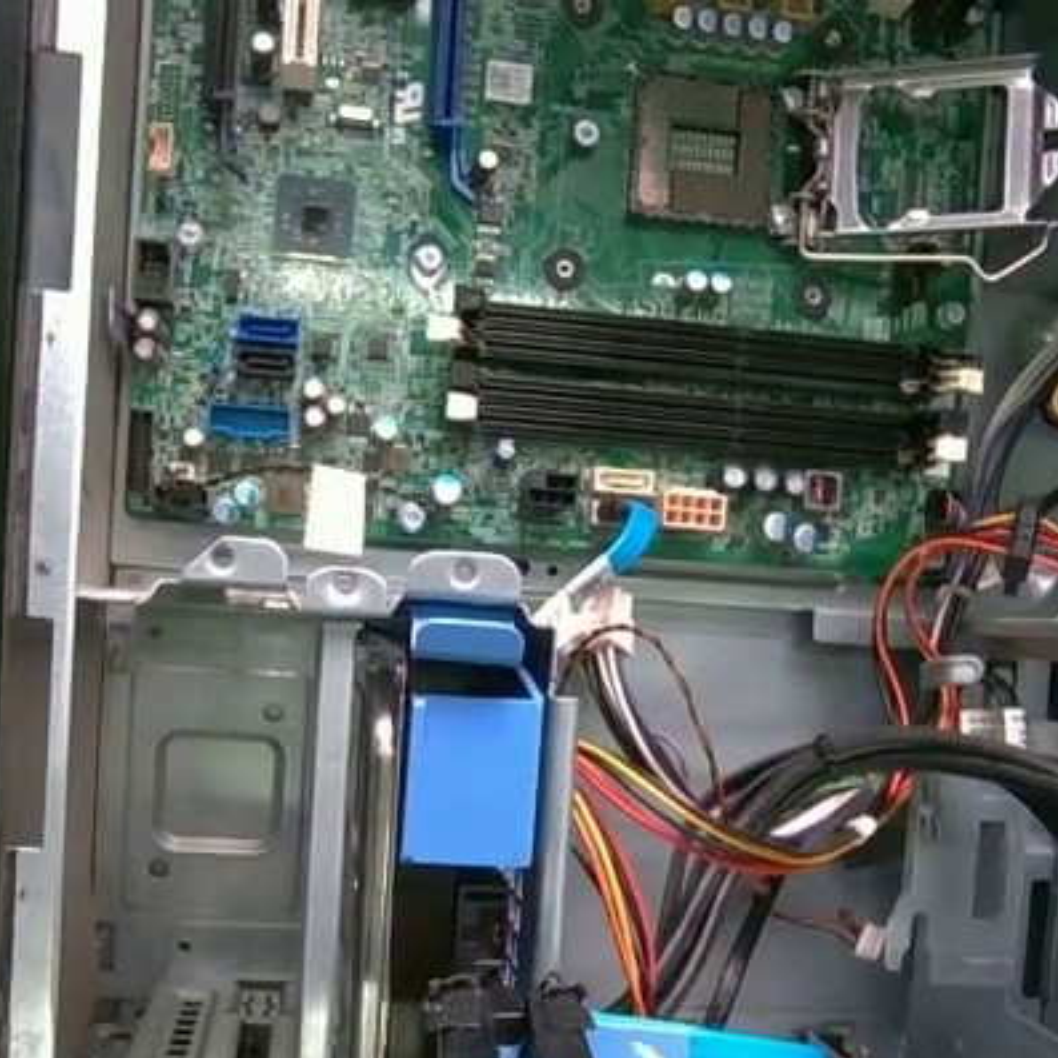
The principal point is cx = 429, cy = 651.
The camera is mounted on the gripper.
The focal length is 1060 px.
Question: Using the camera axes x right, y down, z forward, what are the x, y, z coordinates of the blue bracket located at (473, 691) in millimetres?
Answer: 7, 6, 164

